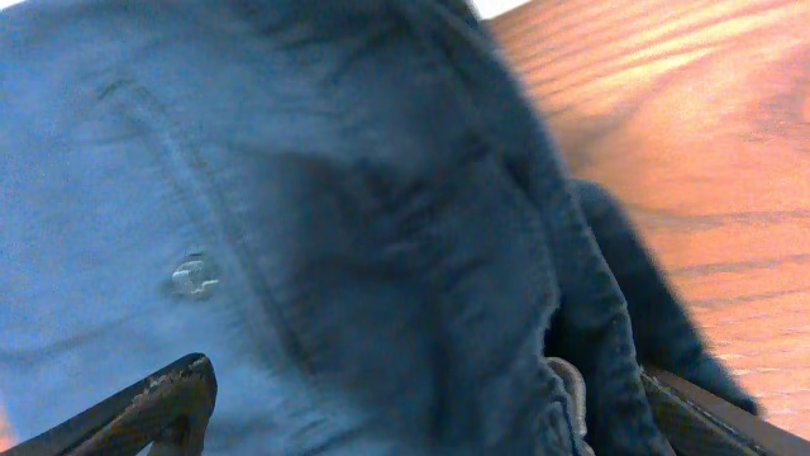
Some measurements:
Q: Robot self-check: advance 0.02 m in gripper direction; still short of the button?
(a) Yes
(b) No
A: a
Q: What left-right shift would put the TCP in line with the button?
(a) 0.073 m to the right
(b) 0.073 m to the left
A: b
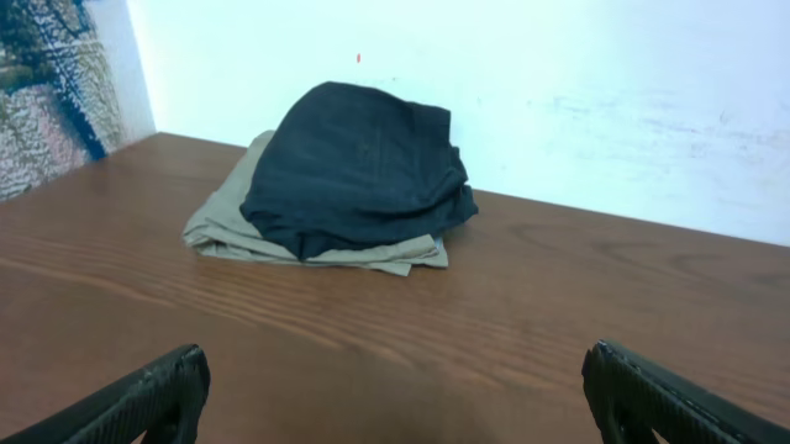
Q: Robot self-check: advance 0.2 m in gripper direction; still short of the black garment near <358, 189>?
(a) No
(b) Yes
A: b
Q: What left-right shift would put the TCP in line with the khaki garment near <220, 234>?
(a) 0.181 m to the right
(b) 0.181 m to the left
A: b
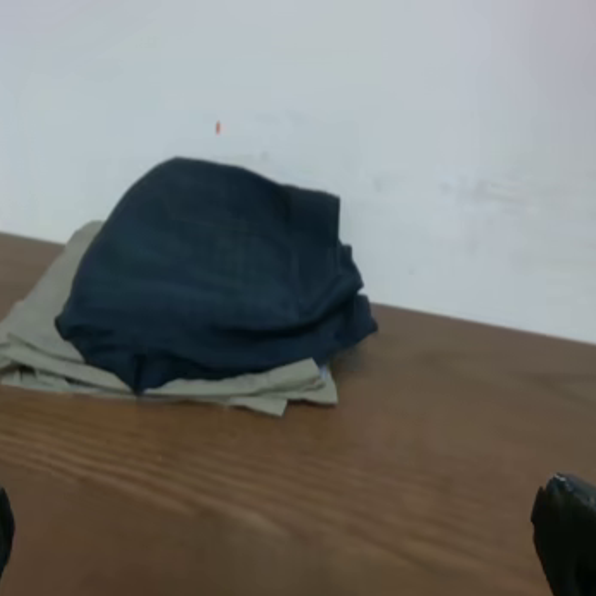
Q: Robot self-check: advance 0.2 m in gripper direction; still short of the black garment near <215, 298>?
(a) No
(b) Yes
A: b
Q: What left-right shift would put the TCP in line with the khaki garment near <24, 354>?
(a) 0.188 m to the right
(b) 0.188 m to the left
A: b
